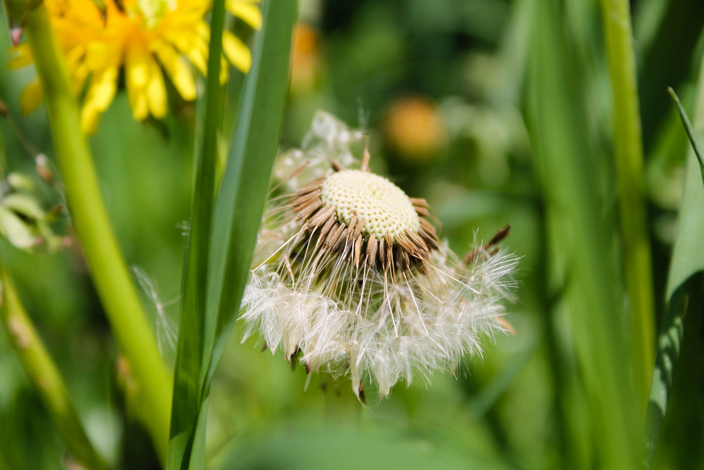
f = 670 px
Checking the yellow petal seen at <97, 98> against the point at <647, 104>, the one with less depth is the yellow petal seen at <97, 98>.
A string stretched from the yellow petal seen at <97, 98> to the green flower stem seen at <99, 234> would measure 20 mm.
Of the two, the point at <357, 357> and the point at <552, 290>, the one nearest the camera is the point at <357, 357>.
